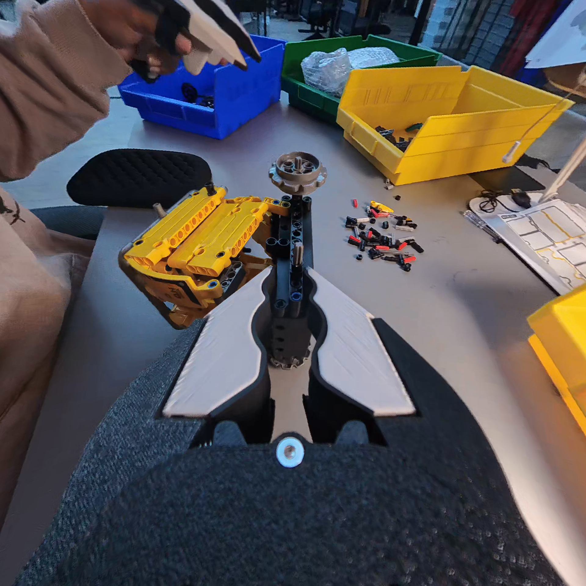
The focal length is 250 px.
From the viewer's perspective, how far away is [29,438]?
0.586ft

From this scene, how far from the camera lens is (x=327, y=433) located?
184 millimetres

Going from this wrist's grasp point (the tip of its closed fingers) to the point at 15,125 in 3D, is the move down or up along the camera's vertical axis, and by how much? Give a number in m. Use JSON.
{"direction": "up", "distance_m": 0.188}

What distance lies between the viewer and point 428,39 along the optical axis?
439.9 centimetres

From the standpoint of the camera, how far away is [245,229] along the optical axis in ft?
0.529

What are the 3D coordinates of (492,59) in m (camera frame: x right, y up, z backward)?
(2.985, 3.493, -3.680)

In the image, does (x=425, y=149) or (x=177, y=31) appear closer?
(x=177, y=31)

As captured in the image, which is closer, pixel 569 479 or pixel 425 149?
pixel 569 479

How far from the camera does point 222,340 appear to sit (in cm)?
8.4

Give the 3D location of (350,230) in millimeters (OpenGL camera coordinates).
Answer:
(77, 84, -329)

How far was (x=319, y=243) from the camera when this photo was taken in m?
0.312

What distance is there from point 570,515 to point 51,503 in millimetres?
339

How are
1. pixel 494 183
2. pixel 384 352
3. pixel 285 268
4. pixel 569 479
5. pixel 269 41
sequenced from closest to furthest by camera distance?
pixel 384 352 < pixel 285 268 < pixel 569 479 < pixel 494 183 < pixel 269 41

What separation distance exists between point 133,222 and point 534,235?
519mm

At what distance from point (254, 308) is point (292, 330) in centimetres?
5.4

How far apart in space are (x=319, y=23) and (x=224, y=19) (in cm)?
466.9

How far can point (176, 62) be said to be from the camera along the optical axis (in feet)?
1.051

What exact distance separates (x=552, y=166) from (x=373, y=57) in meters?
2.436

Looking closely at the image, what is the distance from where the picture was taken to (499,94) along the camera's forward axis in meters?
0.457

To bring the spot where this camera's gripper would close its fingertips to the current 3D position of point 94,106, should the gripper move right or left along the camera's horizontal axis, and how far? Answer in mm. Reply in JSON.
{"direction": "left", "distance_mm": 255}

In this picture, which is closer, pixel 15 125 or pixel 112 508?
pixel 112 508

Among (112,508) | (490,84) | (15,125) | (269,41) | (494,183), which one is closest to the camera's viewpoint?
(112,508)

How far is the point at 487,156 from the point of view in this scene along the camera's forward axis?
1.355 feet

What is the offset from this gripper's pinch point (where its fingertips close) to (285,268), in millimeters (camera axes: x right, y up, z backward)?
(-4, 1, -1)

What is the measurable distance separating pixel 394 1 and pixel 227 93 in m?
6.177

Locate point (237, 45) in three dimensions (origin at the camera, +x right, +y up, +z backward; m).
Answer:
(-0.068, 0.304, -0.302)

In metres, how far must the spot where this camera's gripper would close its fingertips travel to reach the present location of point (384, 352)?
0.086
